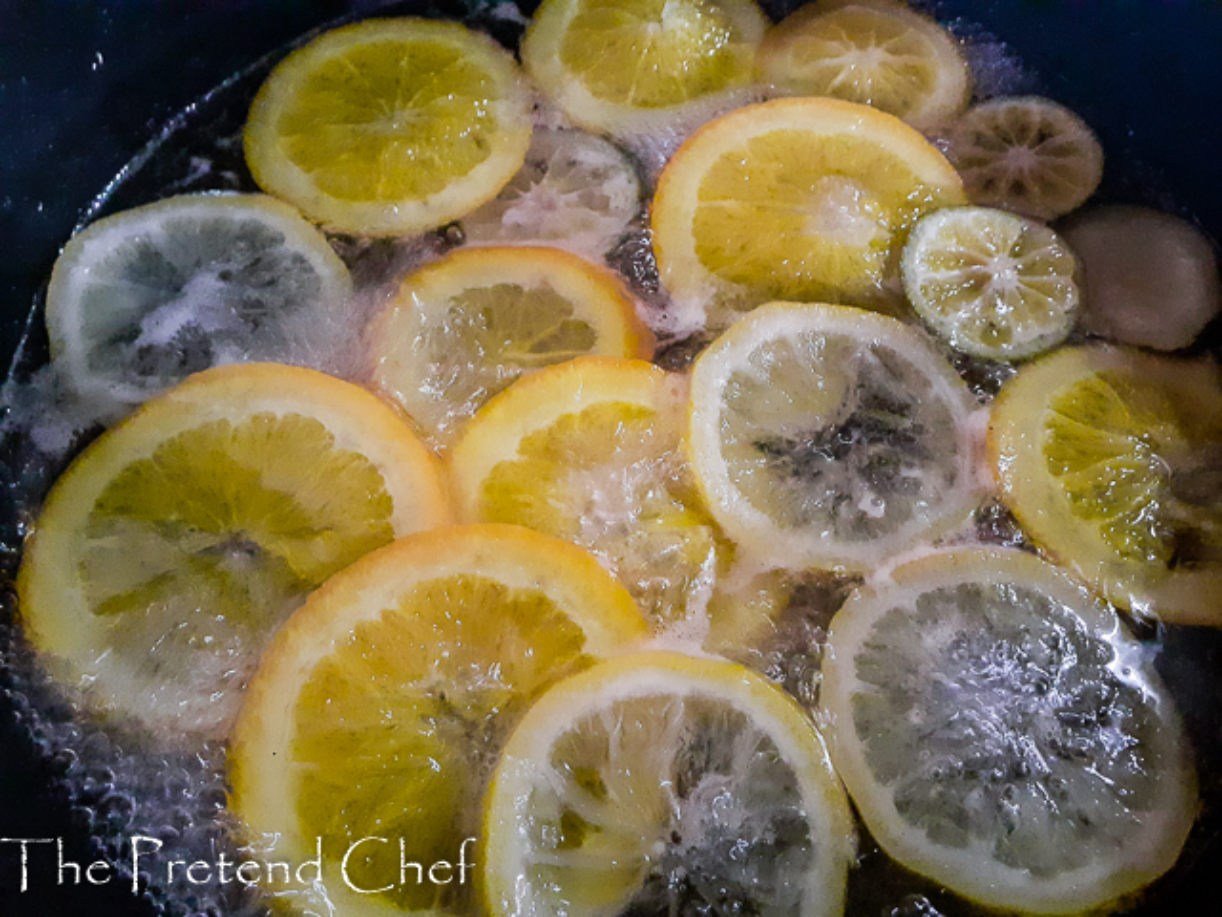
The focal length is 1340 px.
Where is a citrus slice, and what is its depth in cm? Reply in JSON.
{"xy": [212, 532], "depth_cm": 22.3}
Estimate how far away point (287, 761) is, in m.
0.203
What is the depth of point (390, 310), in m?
0.250
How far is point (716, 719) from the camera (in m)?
0.204
